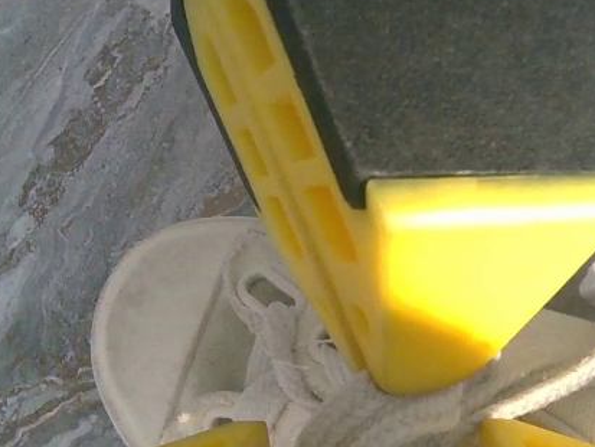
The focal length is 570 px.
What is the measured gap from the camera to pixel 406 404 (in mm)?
83

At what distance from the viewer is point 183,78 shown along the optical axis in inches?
10.96

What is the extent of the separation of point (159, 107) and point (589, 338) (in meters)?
0.23

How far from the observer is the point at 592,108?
5.6cm

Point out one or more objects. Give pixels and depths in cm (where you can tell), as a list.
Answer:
- shoe [157,313]: 17.1 cm
- bunched white laces [381,436]

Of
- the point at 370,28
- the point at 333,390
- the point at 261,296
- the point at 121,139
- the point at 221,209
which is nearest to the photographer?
the point at 370,28

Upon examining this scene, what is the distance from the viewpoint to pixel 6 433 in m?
0.24

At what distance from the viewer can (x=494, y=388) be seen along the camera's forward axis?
0.295 ft

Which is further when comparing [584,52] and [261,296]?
[261,296]

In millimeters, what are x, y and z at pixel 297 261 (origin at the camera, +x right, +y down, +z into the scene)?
(0, 6, 89)

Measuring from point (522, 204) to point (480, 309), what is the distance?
0.054ft

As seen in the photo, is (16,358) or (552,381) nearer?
(552,381)

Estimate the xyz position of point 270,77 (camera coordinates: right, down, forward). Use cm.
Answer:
(-0.3, -1.7, 6.6)

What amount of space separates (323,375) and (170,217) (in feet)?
0.45

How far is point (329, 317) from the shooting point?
0.279ft

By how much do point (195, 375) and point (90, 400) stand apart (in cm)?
9.1

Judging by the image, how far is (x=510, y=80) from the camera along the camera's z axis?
0.05m

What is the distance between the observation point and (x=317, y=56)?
0.163 ft
